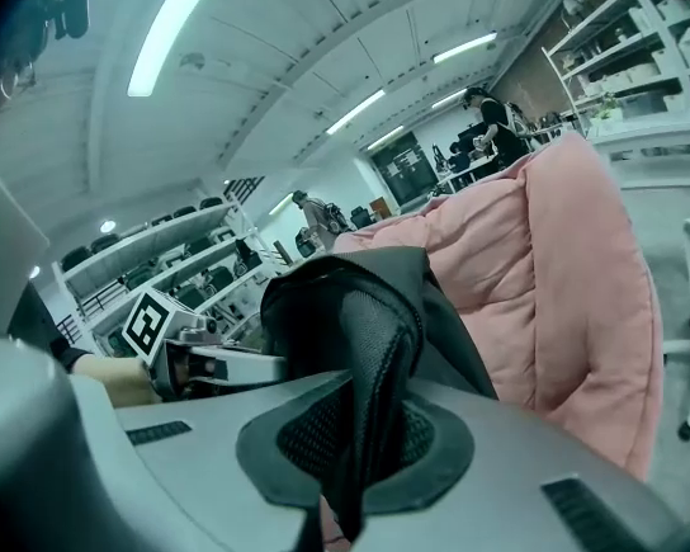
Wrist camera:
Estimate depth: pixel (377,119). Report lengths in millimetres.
4124 mm
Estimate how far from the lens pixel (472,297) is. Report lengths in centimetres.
32.5 cm
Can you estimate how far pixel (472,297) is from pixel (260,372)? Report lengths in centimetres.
36.8 cm
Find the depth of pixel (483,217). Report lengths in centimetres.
27.8 cm
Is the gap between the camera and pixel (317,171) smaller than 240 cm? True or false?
False
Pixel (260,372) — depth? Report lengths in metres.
0.173 m
